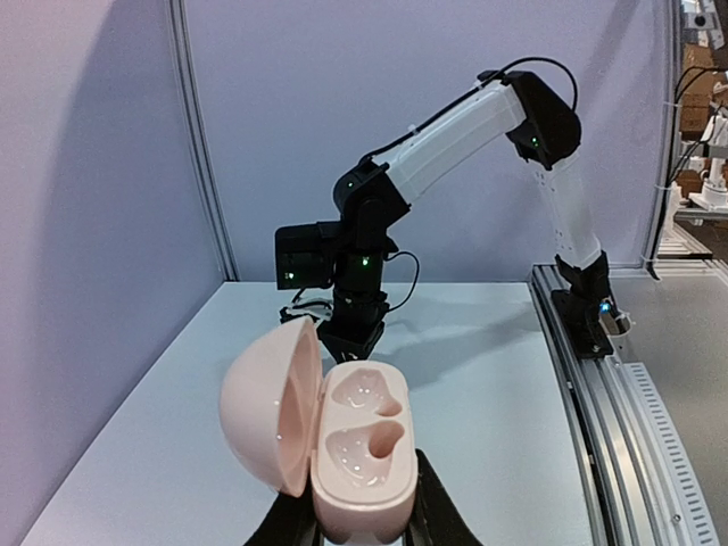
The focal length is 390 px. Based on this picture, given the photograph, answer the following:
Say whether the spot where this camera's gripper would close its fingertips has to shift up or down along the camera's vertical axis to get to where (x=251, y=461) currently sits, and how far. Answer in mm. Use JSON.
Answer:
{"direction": "up", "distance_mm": 17}

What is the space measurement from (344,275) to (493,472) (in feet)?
0.987

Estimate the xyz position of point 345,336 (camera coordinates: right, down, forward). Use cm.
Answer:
(-1.9, 8.3, 46.3)

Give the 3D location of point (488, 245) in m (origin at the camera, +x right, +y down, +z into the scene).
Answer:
(0.277, -0.049, 0.811)

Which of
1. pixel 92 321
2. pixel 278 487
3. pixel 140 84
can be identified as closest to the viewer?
pixel 278 487

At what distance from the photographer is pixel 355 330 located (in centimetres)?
47.1

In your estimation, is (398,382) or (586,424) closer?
(398,382)

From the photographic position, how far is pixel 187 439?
0.488 meters

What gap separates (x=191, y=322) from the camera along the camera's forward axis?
766mm

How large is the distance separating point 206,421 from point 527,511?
1.495 feet

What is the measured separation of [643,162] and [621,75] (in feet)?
0.622

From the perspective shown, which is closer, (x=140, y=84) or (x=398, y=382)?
(x=398, y=382)

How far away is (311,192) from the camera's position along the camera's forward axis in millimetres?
830

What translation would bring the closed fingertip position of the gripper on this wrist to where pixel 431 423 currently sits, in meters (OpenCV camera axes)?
(0.095, 0.159, 0.397)

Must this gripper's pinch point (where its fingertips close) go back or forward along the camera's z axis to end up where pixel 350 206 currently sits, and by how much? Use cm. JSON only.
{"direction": "forward", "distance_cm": 30.2}

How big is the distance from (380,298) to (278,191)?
0.468m

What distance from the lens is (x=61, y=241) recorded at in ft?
1.504

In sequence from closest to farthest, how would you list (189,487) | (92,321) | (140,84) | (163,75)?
(189,487), (92,321), (140,84), (163,75)

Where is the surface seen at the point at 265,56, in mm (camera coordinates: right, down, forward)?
(-197, -436, 702)

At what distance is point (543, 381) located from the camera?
524 mm

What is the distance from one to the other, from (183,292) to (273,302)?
7.84 inches

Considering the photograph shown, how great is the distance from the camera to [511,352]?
59.6 centimetres

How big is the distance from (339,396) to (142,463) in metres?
0.537

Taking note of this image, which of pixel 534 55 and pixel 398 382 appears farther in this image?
pixel 534 55

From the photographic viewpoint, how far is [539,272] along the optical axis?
79.5 centimetres

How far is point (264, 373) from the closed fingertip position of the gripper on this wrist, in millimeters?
43

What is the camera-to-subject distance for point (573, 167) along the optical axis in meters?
0.438
